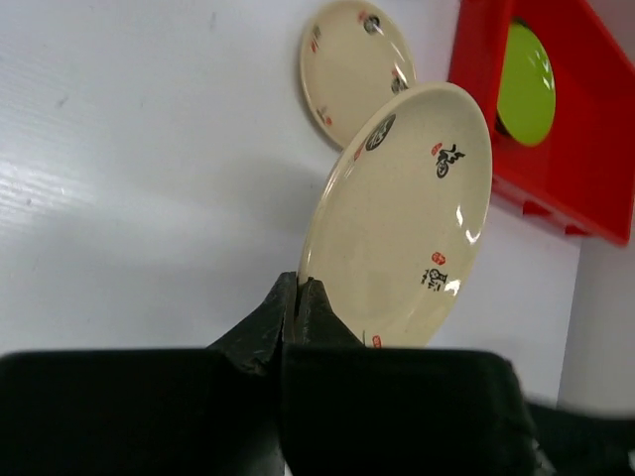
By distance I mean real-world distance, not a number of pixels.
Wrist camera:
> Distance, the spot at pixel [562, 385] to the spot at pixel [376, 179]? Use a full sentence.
The vector from the spot at pixel [562, 385] to the spot at pixel [376, 179] has a length of 0.738 m.
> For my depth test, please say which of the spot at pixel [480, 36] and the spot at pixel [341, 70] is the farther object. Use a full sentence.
Of the spot at pixel [480, 36] and the spot at pixel [341, 70], the more remote from the camera is the spot at pixel [480, 36].
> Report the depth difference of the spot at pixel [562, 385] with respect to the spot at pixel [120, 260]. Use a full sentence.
Relative to the spot at pixel [120, 260], the spot at pixel [562, 385] is further back by 0.429 m.
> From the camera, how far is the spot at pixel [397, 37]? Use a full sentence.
The z-distance from the camera to the spot at pixel [397, 37] is 0.414 m.
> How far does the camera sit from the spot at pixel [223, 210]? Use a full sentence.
In this image, the depth of the spot at pixel [223, 210] is roughly 0.322 m.
